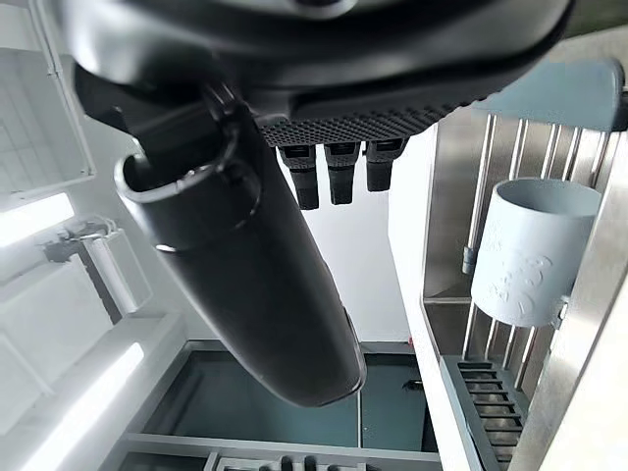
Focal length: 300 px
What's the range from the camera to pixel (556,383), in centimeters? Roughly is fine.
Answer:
16 cm.
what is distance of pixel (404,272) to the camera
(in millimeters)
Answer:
709 mm.
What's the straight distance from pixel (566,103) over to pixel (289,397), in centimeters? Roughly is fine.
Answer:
19 cm.
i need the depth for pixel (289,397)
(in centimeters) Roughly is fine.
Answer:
9 cm.
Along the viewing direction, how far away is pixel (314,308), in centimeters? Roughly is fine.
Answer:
7 cm.
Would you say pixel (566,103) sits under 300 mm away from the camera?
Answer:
Yes.
